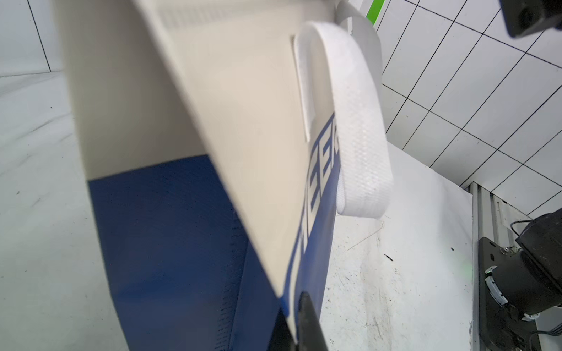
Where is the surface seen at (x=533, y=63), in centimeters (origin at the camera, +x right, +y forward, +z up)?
(46.5, 41.5, 19.4)

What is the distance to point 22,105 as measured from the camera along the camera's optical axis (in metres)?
0.33

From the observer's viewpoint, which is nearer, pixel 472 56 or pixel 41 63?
pixel 41 63

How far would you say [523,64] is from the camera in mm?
424

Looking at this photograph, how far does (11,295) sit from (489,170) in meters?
0.77

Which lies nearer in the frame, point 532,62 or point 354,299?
point 354,299

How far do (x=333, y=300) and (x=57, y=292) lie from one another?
9.91 inches

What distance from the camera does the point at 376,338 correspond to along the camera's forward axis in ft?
0.83

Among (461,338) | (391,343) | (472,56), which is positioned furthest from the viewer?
(472,56)

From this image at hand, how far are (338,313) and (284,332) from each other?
21.7 cm

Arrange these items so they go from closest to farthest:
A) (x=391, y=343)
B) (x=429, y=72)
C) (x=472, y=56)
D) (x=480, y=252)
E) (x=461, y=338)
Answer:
(x=391, y=343) < (x=461, y=338) < (x=480, y=252) < (x=472, y=56) < (x=429, y=72)

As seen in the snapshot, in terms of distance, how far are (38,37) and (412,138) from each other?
0.77 m

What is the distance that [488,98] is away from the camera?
475 millimetres

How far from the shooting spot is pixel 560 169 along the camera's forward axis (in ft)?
1.50

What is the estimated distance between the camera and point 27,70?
0.38 m

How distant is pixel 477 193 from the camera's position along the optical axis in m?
0.52

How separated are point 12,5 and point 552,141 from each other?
3.108ft

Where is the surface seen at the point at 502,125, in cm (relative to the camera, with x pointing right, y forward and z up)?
(46.4, 48.0, 9.8)

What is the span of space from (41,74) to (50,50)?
70 mm

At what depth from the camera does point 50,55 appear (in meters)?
0.42

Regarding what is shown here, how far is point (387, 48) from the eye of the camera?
1.782ft

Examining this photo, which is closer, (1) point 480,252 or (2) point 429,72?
(1) point 480,252

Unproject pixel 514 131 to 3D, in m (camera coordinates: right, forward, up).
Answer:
(0.482, 0.473, 0.085)
